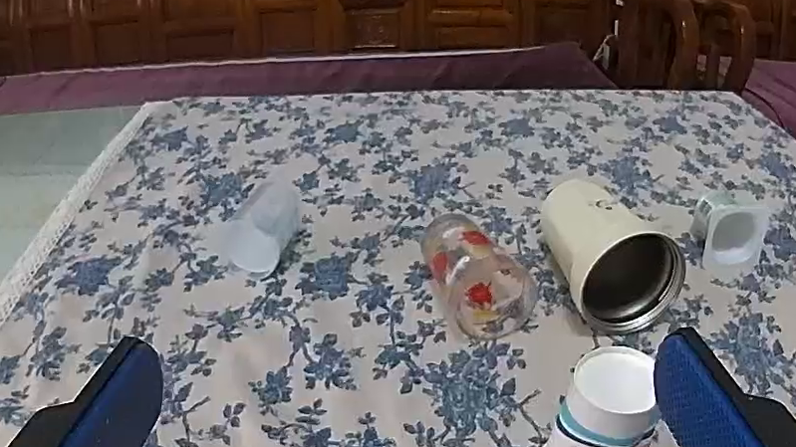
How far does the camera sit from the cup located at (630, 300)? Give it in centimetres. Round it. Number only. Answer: 48
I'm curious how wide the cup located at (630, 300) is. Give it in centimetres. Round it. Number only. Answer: 8
